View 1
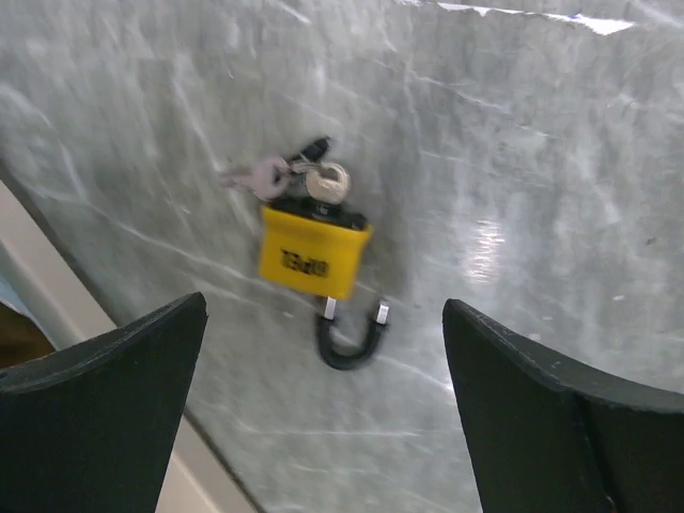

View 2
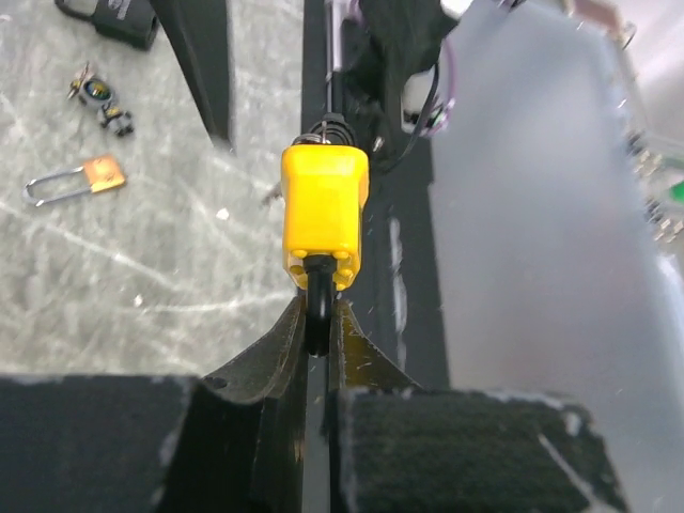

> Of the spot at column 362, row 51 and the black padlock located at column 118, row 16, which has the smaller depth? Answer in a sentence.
The black padlock located at column 118, row 16 is closest.
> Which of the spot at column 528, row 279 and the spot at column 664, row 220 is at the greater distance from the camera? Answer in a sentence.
The spot at column 664, row 220 lies farther out.
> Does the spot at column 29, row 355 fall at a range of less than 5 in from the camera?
no
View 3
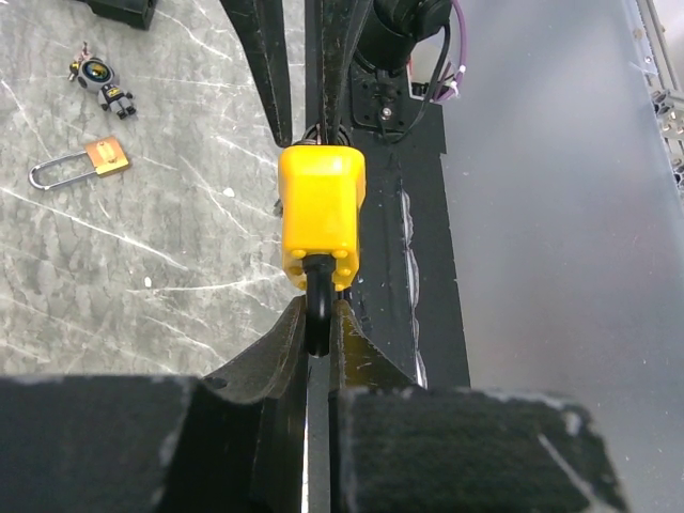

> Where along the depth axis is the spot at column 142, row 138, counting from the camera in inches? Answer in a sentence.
The camera is 14.7 in from the spot at column 142, row 138.
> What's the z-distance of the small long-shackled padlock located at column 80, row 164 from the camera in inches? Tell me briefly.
13.8 in from the camera.
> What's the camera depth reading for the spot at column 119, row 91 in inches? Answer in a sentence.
The depth is 14.4 in.
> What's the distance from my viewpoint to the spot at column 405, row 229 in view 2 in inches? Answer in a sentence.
The spot at column 405, row 229 in view 2 sits about 17.8 in away.
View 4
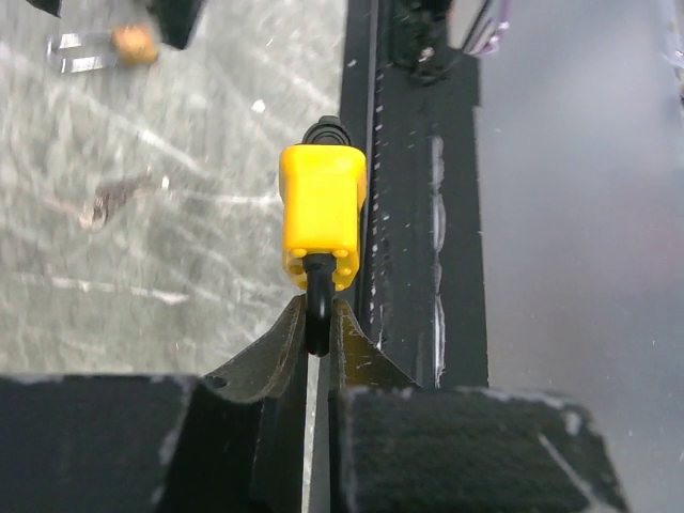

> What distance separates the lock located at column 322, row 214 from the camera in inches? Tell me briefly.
About 4.9 in.
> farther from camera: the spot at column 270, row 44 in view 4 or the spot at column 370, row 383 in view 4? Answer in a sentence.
The spot at column 270, row 44 in view 4 is the farther one.
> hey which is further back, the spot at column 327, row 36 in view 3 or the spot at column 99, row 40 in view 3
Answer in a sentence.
The spot at column 99, row 40 in view 3 is farther.
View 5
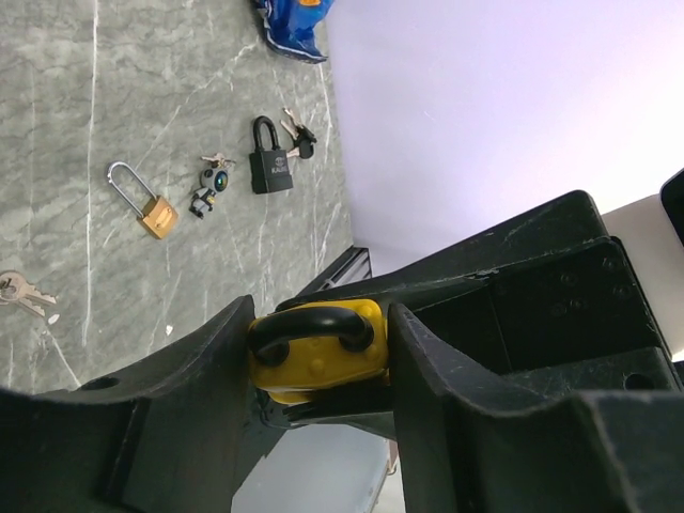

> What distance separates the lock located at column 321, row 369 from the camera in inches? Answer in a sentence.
The lock located at column 321, row 369 sits about 4.9 in away.
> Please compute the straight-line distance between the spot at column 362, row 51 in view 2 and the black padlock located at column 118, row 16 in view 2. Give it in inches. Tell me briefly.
Around 9.6 in, point to point.
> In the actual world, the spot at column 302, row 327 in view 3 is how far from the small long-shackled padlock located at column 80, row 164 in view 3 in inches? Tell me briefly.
approx 13.2 in
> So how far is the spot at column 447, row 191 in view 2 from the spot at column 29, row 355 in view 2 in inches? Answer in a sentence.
My estimate is 16.9 in.
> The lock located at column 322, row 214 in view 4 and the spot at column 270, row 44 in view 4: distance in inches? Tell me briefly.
~12.6 in
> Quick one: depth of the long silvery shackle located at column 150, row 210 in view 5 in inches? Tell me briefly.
About 13.9 in.
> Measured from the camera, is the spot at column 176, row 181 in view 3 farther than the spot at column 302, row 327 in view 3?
yes
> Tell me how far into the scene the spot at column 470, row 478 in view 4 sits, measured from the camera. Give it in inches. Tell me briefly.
1.2 in from the camera.
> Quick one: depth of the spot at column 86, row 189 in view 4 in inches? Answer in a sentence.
Its depth is about 11.5 in.
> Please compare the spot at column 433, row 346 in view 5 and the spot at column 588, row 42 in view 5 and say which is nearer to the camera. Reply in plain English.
The spot at column 433, row 346 in view 5, by the look of it.
